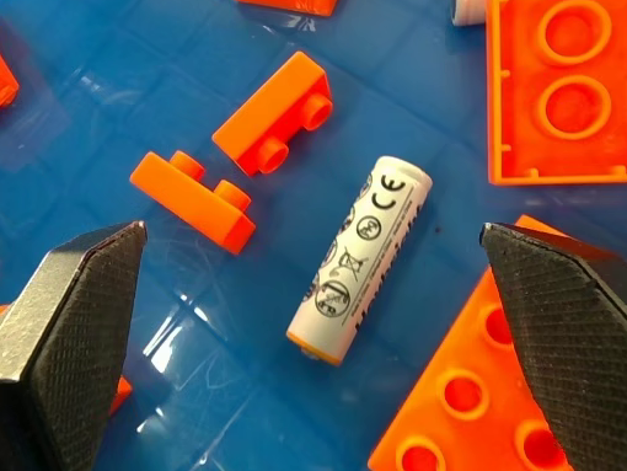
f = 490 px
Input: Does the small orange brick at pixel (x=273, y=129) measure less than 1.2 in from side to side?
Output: Yes.
